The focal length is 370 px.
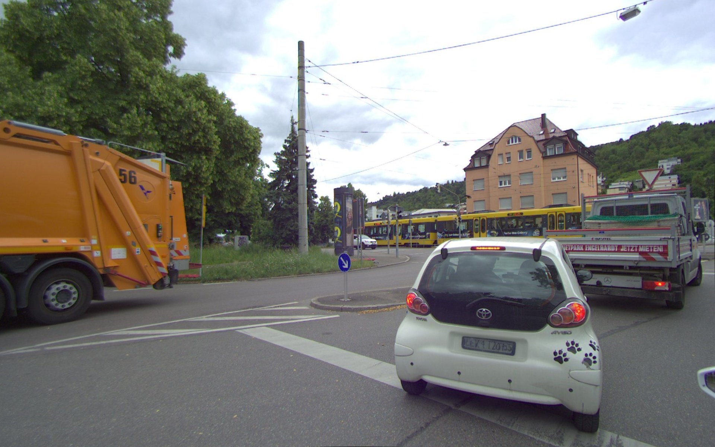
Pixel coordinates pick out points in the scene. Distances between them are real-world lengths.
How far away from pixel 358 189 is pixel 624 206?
227ft

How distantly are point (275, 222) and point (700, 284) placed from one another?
90.8 ft

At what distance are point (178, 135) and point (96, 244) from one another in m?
9.30

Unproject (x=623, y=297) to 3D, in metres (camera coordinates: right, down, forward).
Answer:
(5.66, 1.48, 7.89)

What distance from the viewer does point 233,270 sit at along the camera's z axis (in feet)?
51.3

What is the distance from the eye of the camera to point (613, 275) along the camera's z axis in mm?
6969

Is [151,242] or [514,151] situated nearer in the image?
[151,242]

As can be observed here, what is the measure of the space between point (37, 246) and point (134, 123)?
8.98 meters

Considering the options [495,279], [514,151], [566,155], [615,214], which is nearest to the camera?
[495,279]

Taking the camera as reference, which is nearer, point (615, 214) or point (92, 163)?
point (92, 163)

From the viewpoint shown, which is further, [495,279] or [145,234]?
[145,234]

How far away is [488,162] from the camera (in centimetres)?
5493

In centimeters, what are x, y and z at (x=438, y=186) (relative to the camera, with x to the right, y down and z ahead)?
(747, -368, 3516)

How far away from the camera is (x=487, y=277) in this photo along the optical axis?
3.97 m

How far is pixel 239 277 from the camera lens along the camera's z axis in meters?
15.3

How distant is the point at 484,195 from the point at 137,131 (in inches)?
1957

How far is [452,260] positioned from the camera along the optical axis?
345cm

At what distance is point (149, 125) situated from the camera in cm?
1486

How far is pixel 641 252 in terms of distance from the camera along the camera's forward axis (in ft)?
21.2

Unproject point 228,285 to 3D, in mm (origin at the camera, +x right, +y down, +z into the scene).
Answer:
(-4240, 1849, 11839)

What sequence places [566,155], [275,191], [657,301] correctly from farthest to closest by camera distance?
1. [566,155]
2. [275,191]
3. [657,301]

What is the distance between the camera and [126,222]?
7.82 metres

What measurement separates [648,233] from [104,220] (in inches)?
447
